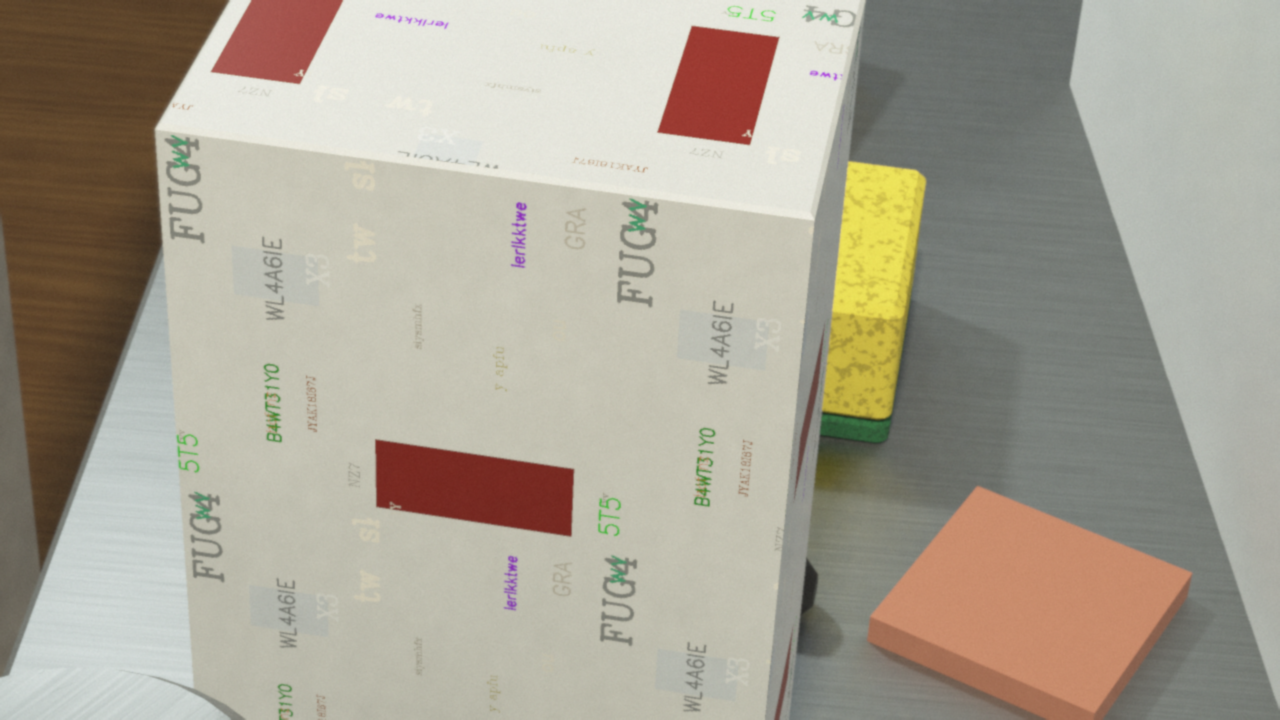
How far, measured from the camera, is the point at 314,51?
45.3 cm

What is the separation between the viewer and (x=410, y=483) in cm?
46.8

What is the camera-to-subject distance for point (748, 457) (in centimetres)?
45.2

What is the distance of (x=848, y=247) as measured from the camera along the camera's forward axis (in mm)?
651

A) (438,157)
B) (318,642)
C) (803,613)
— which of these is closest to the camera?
(438,157)

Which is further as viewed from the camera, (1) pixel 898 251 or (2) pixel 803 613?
(1) pixel 898 251

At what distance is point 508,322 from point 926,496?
0.217m

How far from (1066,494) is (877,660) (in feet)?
0.239

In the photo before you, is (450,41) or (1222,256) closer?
(450,41)

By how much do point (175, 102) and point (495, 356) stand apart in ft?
0.207

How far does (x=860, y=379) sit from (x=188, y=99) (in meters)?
0.241

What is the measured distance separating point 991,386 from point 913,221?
0.147 feet

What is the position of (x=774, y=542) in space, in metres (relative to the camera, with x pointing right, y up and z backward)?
(0.022, -0.029, -0.462)

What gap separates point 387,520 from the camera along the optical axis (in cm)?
47.4

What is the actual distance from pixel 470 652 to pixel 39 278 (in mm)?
1644

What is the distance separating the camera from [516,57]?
454mm

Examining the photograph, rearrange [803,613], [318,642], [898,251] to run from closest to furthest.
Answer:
[318,642]
[803,613]
[898,251]

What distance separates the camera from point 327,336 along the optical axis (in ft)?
1.485

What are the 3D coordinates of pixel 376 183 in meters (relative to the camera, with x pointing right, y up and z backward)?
(-0.040, 0.027, -0.433)

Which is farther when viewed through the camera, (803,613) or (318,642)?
(803,613)

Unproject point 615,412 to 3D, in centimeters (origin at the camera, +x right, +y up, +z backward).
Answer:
(-0.4, -0.8, -45.2)

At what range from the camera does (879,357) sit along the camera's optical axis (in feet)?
2.100

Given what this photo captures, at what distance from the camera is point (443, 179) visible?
43.1 cm
